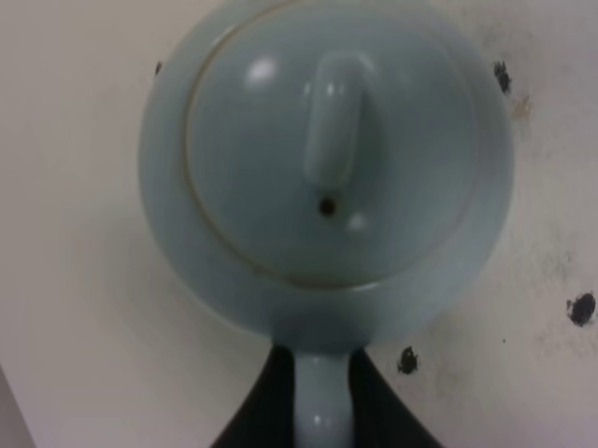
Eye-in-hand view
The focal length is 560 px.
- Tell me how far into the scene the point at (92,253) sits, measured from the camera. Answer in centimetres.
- The camera is 30.4 cm from the point at (92,253).
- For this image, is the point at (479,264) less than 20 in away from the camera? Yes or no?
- yes
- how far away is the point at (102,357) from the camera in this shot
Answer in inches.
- Maybe 12.5 in.
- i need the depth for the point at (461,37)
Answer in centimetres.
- Roughly 20.1 cm.
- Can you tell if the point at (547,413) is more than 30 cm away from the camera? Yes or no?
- no
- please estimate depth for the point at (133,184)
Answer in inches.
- I'd say 11.1 in.
